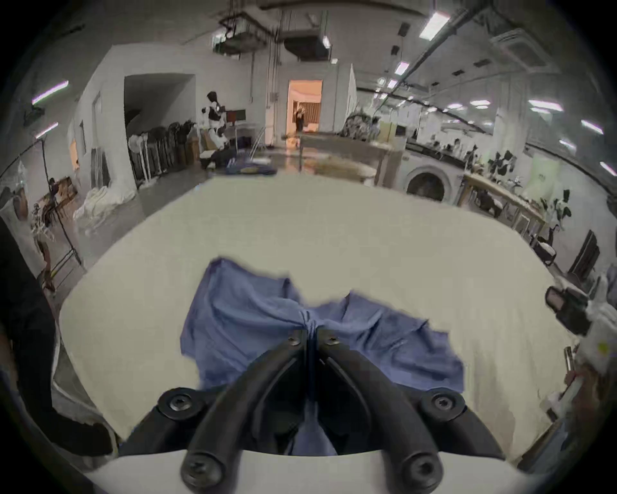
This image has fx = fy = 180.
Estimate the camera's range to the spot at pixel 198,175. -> approximately 2.816 m
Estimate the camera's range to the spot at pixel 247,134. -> approximately 4.531 m
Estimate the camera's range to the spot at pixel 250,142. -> approximately 4.693 m
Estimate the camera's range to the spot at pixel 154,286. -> approximately 0.283 m
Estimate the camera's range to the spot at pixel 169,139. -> approximately 2.899 m
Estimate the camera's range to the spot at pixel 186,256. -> approximately 0.362 m
